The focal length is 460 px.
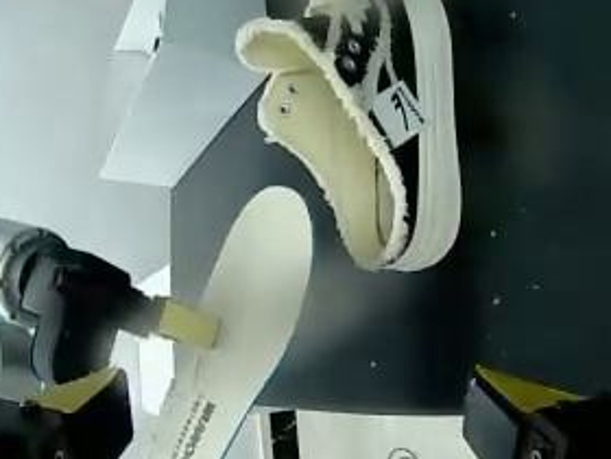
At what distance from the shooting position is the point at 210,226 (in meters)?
0.648

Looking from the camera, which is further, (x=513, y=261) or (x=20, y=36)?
(x=20, y=36)

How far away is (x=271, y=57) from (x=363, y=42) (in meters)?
0.065

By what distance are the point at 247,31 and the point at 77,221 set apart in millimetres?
1460

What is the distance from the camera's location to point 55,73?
155.2 cm

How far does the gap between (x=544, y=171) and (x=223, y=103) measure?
443 millimetres

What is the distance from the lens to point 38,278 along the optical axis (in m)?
0.336

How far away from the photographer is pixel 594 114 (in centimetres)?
21.1

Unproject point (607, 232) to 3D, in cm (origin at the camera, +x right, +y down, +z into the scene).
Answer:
(15.8, 0.3, 20.3)

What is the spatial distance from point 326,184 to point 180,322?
0.137 m

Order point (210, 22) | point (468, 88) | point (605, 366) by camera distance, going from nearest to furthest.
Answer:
point (605, 366) → point (468, 88) → point (210, 22)

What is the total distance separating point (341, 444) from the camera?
151.0 cm

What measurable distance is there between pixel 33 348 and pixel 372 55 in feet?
1.089

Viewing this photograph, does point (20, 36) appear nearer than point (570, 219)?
No

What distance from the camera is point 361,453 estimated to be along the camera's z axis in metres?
1.423

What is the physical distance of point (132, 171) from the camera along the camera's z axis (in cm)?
72.7

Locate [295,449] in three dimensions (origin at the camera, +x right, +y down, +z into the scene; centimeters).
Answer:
(-3.9, 90.3, 174.5)

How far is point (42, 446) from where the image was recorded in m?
0.067

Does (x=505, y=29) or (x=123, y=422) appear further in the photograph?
(x=505, y=29)

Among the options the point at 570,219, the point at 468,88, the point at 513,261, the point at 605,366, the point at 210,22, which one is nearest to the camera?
the point at 605,366

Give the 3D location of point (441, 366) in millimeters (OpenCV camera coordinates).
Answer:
(92, 92, 292)

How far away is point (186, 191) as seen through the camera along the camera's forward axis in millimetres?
751

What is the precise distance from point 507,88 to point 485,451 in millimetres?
236
